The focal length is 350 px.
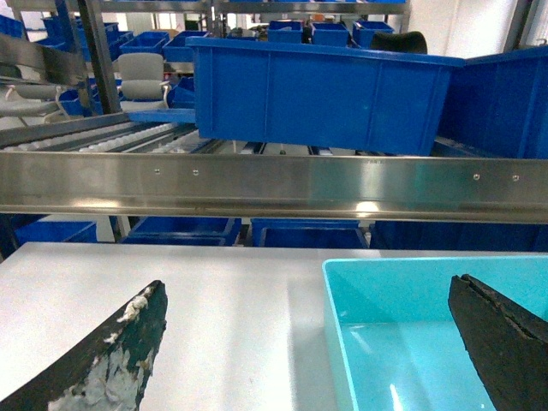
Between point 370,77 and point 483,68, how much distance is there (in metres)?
0.206

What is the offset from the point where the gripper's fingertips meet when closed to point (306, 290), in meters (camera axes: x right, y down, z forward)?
(0.030, 0.094, 0.410)

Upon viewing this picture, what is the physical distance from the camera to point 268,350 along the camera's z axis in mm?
418

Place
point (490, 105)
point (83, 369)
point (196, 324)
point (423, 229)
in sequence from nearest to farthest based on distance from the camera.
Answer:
1. point (83, 369)
2. point (196, 324)
3. point (490, 105)
4. point (423, 229)

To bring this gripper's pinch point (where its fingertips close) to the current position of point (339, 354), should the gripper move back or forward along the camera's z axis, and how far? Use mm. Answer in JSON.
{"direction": "forward", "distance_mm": 196}

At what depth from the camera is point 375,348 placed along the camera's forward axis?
40.8 centimetres

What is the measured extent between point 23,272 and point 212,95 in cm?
41.9

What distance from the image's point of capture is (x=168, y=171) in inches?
20.02

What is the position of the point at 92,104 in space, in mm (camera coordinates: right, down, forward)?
(-644, -370, 1194)

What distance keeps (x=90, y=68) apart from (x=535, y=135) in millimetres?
1235

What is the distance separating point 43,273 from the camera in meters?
0.541

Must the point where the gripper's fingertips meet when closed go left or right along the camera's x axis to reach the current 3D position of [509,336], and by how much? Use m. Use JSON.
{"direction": "right", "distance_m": 0.045}

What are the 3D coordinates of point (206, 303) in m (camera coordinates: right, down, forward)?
(-0.102, 0.129, 0.485)

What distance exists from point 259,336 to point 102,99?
1.050m

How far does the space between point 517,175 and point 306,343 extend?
385 mm

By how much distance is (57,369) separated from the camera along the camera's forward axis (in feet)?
0.218

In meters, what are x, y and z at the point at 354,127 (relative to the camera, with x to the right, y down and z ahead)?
(0.134, -0.153, 0.621)

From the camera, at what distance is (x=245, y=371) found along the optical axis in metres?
0.393

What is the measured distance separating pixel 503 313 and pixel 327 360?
356 mm

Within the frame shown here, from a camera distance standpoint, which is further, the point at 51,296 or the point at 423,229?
the point at 423,229

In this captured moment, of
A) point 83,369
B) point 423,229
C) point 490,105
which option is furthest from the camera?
point 423,229

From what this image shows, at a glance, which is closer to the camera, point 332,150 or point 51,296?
point 51,296

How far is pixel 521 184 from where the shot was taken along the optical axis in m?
0.502

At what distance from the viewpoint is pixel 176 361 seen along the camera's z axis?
1.319ft

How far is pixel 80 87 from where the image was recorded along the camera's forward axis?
3.770 ft

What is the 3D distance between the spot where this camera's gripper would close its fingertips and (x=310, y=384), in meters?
0.329
